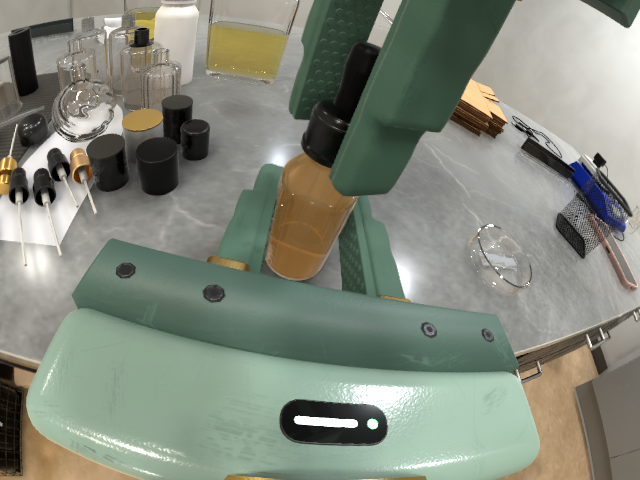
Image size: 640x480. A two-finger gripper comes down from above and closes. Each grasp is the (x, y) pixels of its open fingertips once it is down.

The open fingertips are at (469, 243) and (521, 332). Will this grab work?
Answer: No

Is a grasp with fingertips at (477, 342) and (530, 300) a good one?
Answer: No

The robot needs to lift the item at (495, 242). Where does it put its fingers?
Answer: [[464, 225], [526, 303]]

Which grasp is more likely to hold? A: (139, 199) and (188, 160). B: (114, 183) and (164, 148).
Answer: A

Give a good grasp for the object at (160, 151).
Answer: [[139, 196], [185, 161]]

